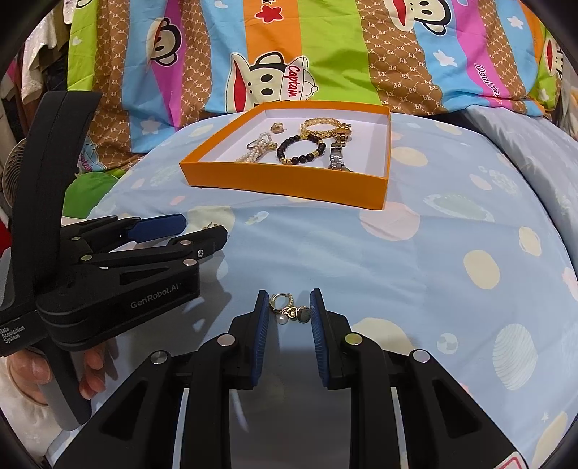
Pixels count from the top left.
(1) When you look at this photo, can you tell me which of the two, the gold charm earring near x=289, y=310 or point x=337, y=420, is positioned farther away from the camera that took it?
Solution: gold charm earring near x=289, y=310
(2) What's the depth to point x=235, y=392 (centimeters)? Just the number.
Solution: 9.8
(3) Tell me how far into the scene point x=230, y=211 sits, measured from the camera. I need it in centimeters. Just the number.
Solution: 19.1
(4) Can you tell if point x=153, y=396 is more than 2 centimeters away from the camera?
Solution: Yep
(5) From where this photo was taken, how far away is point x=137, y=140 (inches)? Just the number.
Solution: 18.9
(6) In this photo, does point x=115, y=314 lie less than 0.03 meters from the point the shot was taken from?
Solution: Nope
